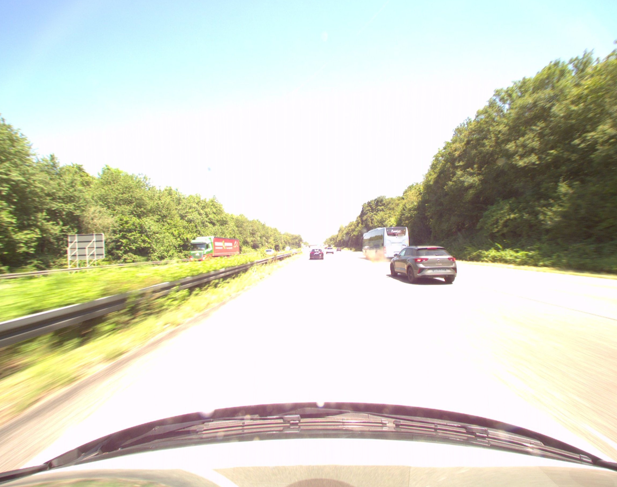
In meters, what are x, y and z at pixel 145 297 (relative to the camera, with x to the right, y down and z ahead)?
(-3.34, 1.10, 5.40)

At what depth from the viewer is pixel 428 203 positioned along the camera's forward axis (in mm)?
39634

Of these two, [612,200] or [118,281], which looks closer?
[118,281]

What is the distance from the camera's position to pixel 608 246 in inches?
562

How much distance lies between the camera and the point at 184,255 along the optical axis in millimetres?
52056

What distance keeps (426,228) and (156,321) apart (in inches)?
1683

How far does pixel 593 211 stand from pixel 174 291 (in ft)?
75.6

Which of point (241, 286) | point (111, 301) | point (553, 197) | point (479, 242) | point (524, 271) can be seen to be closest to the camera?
point (111, 301)

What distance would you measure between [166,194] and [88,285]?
52.1 m

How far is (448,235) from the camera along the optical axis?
36.1 m

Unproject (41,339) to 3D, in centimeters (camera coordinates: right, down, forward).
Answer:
(-393, 140, 390)

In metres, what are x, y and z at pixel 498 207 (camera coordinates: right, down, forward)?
(17.71, -3.30, 23.71)

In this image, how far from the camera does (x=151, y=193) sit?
50.0 meters

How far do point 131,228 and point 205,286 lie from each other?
37.3m

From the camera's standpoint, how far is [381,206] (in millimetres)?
78896

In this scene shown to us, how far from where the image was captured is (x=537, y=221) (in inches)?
778

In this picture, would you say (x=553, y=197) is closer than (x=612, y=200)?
No

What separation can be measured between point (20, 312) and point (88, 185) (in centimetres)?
6189

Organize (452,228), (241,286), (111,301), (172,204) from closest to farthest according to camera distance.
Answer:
(111,301) < (241,286) < (452,228) < (172,204)

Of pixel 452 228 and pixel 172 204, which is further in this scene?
pixel 172 204

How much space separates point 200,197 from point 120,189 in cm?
3207

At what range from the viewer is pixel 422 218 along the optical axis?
4011cm

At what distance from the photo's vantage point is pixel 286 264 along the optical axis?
23.6 meters
